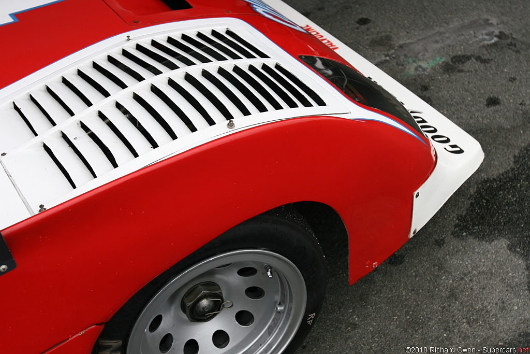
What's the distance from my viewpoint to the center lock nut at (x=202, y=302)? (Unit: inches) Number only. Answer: 56.9
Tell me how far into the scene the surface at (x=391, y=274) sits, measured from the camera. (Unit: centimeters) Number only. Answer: 187.6
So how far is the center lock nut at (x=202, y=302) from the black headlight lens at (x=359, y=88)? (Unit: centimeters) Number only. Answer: 65.7
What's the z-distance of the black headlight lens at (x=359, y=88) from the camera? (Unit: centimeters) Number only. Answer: 162.1
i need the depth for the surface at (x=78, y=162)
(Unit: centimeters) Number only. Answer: 121.6
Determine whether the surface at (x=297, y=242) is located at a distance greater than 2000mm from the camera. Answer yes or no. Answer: no
